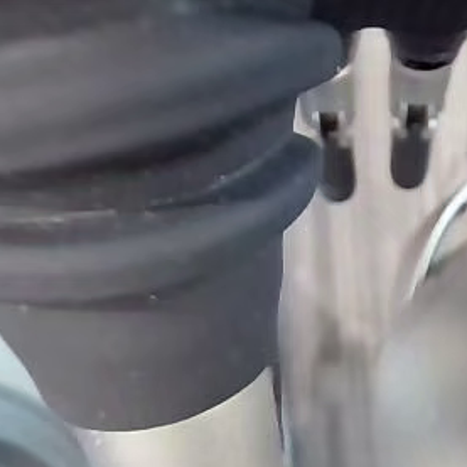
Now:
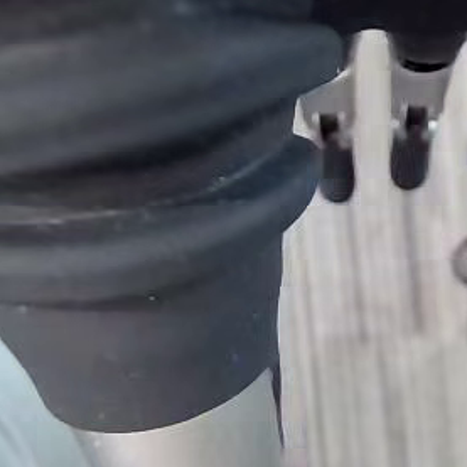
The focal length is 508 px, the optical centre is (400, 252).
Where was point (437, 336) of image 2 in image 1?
out of view
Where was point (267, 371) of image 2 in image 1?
on the gripper
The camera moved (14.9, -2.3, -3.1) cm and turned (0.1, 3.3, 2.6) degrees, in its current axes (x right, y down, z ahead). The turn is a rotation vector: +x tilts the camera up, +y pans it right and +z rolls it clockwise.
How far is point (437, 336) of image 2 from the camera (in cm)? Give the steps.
Same point in image 1: out of view, so can't triangulate
Depth ≈ 60.6 cm
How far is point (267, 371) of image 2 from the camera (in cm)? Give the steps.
Same point in image 1: it moves with the camera, so can't triangulate
Depth ≈ 7.3 cm
